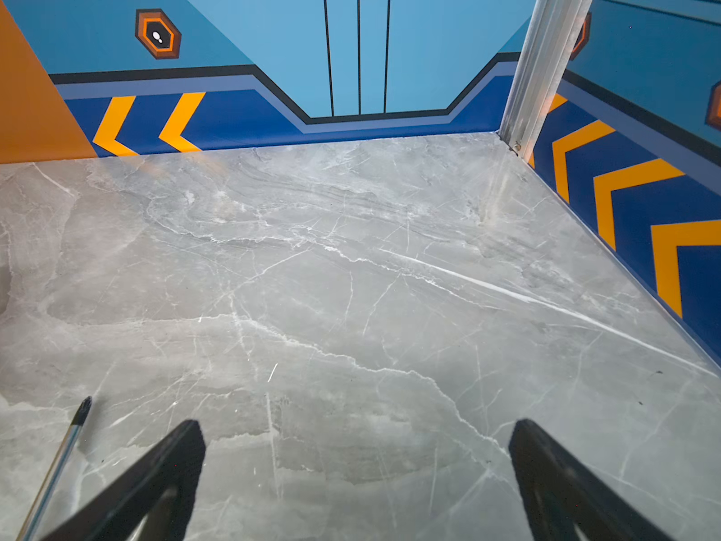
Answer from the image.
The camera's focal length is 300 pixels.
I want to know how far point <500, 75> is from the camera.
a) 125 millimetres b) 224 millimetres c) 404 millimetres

c

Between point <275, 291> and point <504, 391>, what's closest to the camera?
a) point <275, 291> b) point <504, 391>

b

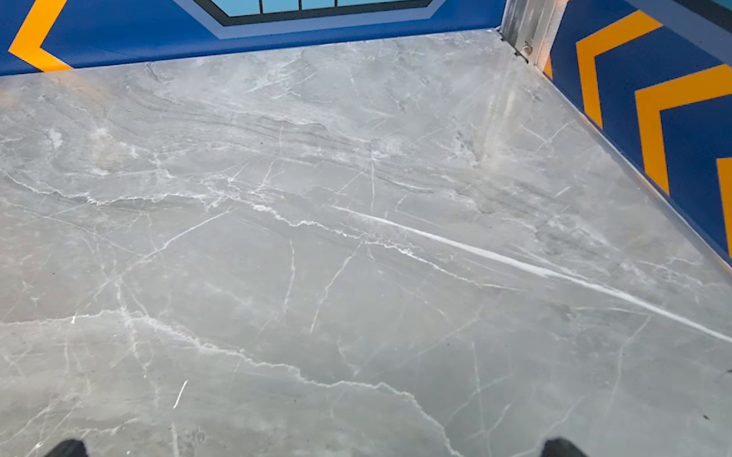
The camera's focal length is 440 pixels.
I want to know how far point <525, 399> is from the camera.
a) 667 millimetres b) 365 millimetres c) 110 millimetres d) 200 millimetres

d

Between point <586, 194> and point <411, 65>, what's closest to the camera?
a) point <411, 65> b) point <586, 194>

b

